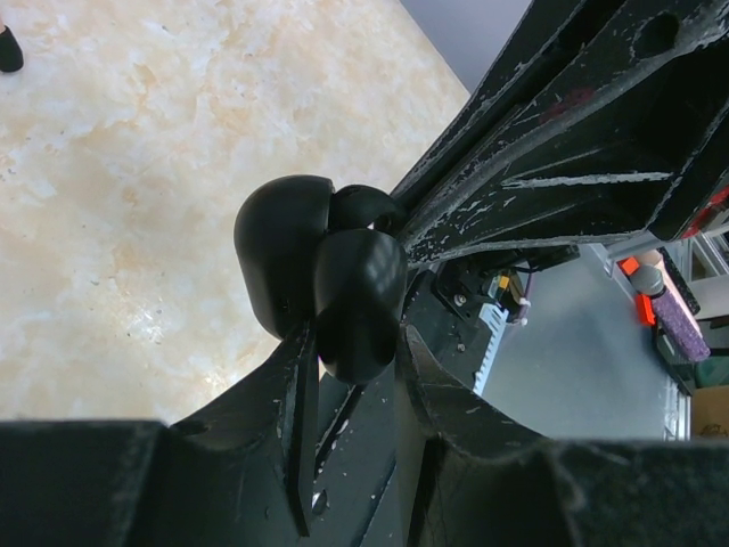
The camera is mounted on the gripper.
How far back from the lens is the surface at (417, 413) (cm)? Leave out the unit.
8.7

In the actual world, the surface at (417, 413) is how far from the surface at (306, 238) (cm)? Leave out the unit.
5.1

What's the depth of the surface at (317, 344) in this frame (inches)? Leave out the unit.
5.2

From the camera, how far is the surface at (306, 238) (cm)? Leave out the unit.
11.8

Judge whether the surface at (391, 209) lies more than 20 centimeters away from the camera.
no

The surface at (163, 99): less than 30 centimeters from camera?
no

